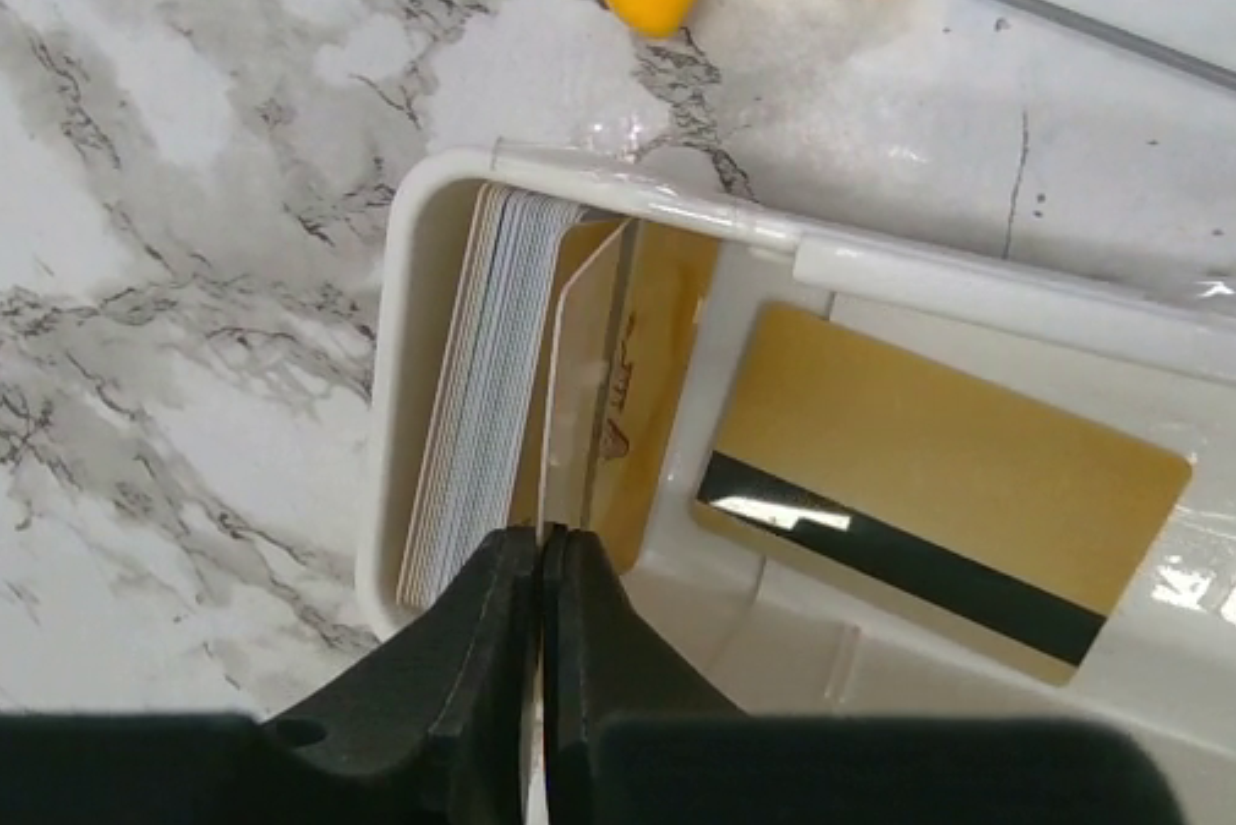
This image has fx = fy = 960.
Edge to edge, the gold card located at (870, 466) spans 53 mm.
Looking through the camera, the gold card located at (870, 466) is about 199 mm away.
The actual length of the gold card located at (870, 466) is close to 86 mm.
